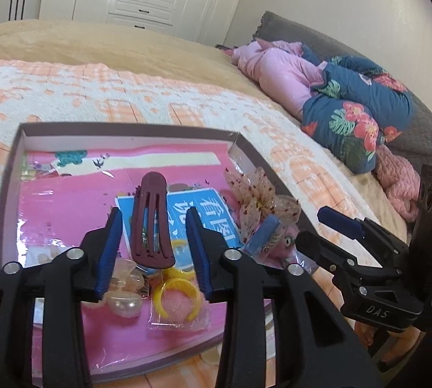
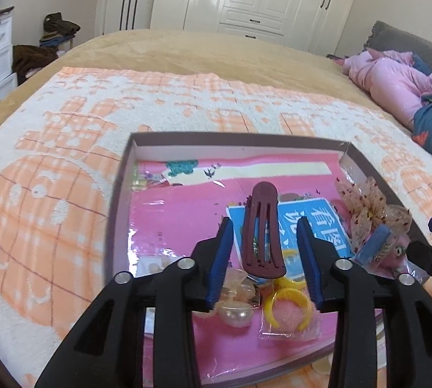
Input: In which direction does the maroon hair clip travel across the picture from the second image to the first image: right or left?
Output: Left.
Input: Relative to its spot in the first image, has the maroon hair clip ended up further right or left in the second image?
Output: Right.
